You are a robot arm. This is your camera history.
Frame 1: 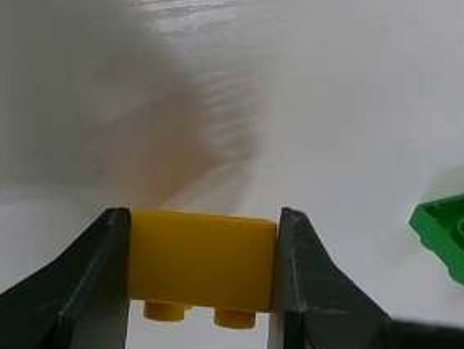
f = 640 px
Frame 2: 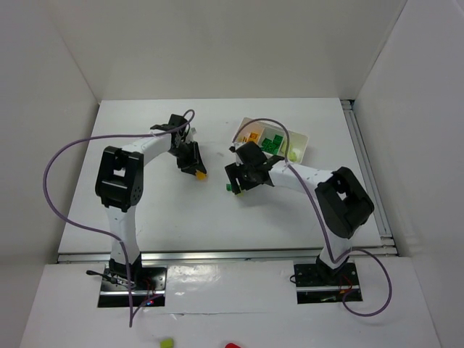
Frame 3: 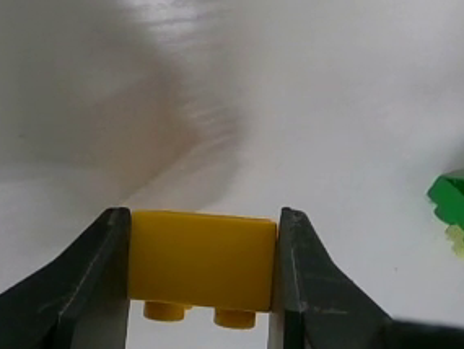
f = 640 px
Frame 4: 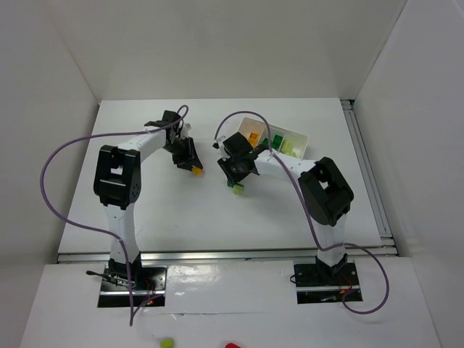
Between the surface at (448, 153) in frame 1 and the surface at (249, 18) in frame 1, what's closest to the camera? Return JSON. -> {"estimate": "surface at (249, 18) in frame 1"}
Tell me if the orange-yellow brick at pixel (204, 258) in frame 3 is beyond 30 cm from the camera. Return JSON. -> {"estimate": false}
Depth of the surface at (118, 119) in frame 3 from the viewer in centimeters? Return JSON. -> {"estimate_cm": 15.1}
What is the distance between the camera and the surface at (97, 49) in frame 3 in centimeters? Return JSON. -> {"estimate_cm": 13.6}
